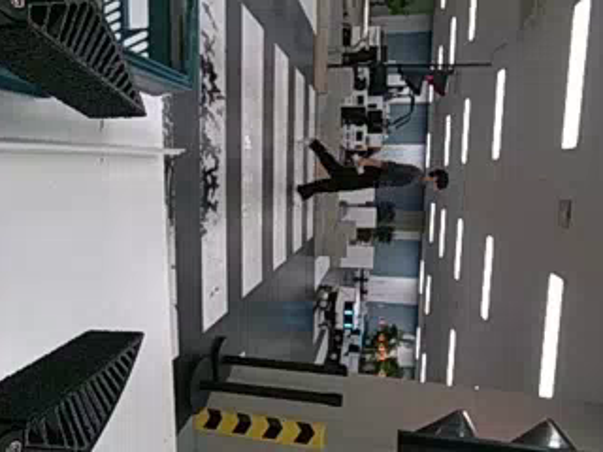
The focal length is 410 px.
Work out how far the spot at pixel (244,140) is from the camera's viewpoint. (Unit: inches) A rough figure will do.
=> 125 inches
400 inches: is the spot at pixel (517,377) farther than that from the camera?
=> Nope
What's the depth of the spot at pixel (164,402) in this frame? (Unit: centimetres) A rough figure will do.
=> 64 centimetres
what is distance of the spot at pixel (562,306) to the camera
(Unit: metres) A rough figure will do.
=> 3.69 metres
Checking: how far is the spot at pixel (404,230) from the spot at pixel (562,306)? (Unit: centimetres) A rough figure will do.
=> 1140 centimetres
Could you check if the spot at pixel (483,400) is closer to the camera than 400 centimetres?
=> Yep
